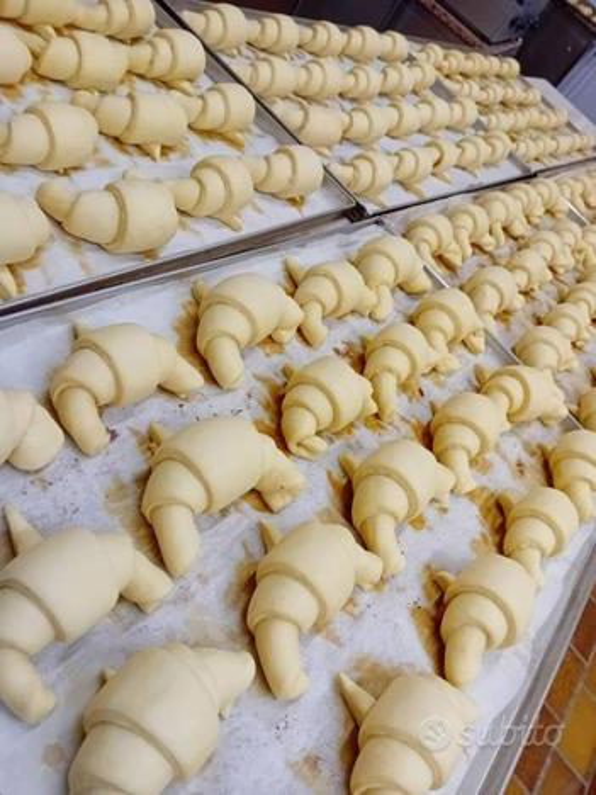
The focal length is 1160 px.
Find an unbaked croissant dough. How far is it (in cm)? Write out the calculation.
Position in the image: (303, 595)
Edge pixels: (267, 682), (335, 525)
Apparent size = √((335 - 267)² + (682 - 525)²) = 171 px
Actual size ≈ 10.5 cm
Depth = focal length × actual size / apparent size = 1160 × 10.5 / 171 = 71.2 cm
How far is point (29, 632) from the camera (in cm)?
62.3
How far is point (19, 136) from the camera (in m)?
0.820
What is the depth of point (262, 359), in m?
0.880
